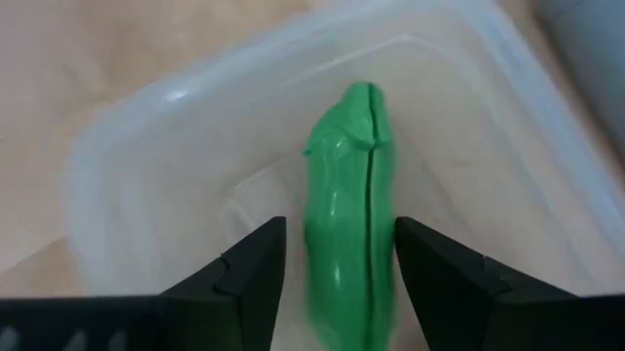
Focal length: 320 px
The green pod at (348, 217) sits 12 millimetres from the gripper's fingertips.
